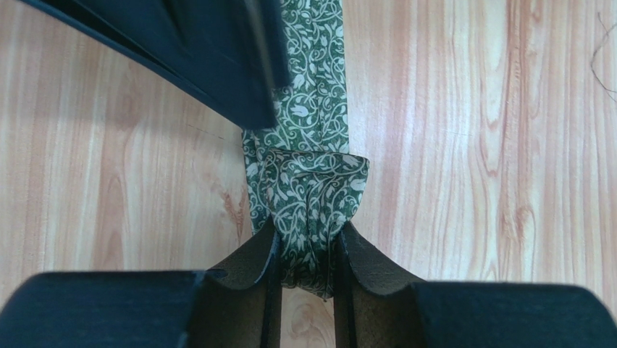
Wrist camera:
Q1. If you measured straight from the spot at pixel (x=277, y=135) to the spot at pixel (x=44, y=162) with a ruler, what would you get? Use a full sentence.
A1. Between the spot at pixel (x=277, y=135) and the spot at pixel (x=44, y=162), the distance is 121 millimeters.

Q2. If you measured straight from the spot at pixel (x=158, y=25) to the spot at pixel (x=3, y=93) with a ruler, what would you get? Use a full sentence.
A2. Between the spot at pixel (x=158, y=25) and the spot at pixel (x=3, y=93), the distance is 133 millimeters.

Q3. If you measured straight from the spot at pixel (x=240, y=264) to the spot at pixel (x=54, y=156) with a ruler, what would you get? Use a full sentence.
A3. Between the spot at pixel (x=240, y=264) and the spot at pixel (x=54, y=156), the distance is 139 millimeters.

Q4. depth check: the spot at pixel (x=277, y=135) beyond the spot at pixel (x=240, y=264)? Write 1 for yes and 0 for no.
A4. 1

Q5. Camera-to-spot at pixel (x=54, y=156) range? Use a full sentence.
A5. The z-distance from the camera to the spot at pixel (x=54, y=156) is 157 millimeters.

